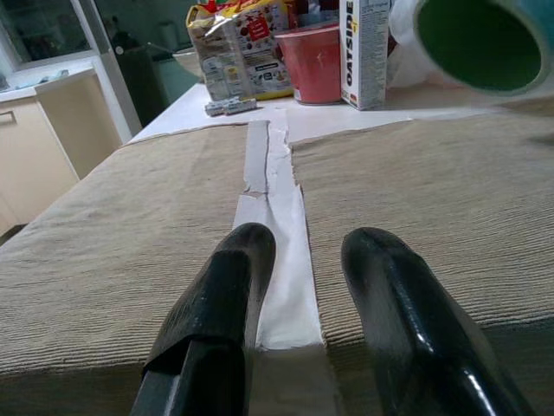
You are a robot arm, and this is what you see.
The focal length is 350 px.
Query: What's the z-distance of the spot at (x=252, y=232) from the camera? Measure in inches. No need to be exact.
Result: 4in from the camera.
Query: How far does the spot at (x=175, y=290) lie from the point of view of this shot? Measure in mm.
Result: 176mm.
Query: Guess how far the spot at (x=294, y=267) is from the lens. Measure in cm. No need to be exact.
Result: The spot at (x=294, y=267) sits about 18cm away.
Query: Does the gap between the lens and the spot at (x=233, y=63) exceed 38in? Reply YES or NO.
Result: NO.
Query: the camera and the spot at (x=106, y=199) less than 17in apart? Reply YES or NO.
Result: YES.
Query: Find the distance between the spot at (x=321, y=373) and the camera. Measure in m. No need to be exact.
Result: It's about 0.15m away.
